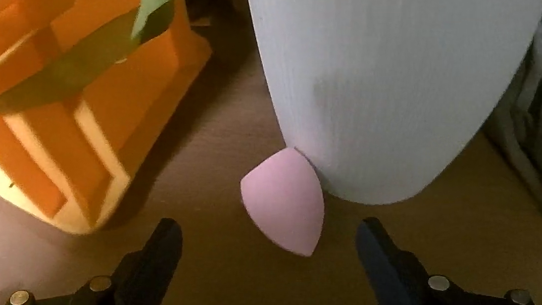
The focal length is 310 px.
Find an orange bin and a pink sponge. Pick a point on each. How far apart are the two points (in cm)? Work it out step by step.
Orange bin: at (67, 159), depth ≈ 12.9 cm
Pink sponge: at (281, 193), depth ≈ 13.3 cm
Gap in the image plane ≈ 10.8 cm
Depth gap = 13.3 − 12.9 = 0.4 cm
Total distance = √(gap in the image plane² + depth gap²) = √(10.8² + 0.4²) = 10.8 cm
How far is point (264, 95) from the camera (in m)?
0.23
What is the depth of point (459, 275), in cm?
12.5
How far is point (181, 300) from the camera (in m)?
0.13
